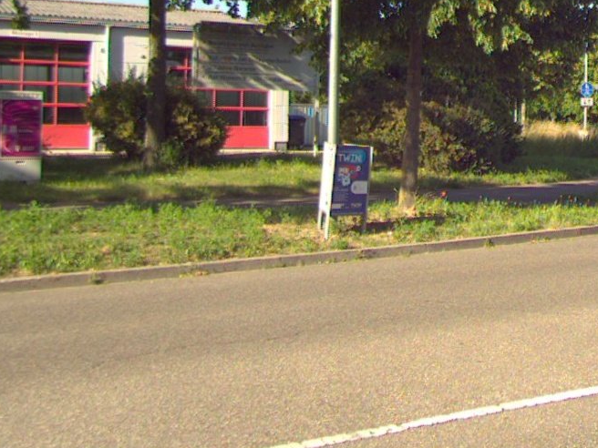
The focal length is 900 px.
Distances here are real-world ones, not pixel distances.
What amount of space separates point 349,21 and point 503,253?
4.41 m

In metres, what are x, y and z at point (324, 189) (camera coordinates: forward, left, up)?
(11.73, -0.35, 0.42)

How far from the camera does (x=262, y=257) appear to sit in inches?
421

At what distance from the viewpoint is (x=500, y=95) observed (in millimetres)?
27683

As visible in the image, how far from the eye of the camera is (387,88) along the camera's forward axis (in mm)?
22982

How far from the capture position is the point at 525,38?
13325 mm

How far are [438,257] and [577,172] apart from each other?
14.1m

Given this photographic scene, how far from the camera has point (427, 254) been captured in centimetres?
1067

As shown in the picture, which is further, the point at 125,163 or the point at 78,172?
the point at 125,163

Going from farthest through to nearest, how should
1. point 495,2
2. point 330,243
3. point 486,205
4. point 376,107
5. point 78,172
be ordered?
point 376,107, point 78,172, point 486,205, point 495,2, point 330,243

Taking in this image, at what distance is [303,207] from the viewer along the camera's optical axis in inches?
548

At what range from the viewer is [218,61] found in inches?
906

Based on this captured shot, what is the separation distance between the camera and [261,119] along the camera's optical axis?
33318 millimetres

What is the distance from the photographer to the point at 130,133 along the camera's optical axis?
820 inches

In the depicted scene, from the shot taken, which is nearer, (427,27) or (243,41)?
(427,27)

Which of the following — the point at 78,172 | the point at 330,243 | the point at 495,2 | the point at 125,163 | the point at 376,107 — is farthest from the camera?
the point at 376,107

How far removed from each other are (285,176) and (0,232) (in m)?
8.49

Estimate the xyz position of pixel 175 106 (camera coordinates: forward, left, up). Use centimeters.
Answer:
(2061, 262, 250)

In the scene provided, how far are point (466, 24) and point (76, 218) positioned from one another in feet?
19.3

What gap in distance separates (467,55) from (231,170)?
6449 mm

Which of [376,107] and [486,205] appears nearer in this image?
[486,205]

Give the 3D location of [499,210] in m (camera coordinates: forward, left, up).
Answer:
(13.84, -3.09, 0.16)

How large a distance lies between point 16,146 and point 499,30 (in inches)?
386
